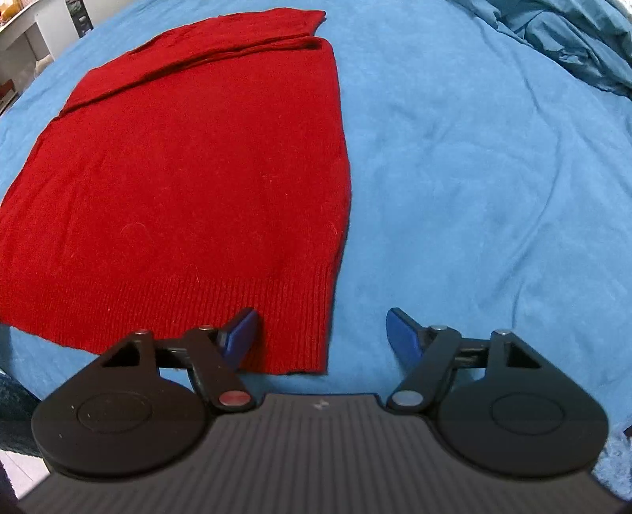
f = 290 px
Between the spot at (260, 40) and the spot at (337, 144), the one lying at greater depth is the spot at (260, 40).
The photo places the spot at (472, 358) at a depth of 8.1 cm.
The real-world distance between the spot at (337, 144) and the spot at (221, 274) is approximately 12.0 cm.
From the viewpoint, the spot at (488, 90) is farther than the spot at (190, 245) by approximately 8.5 cm.
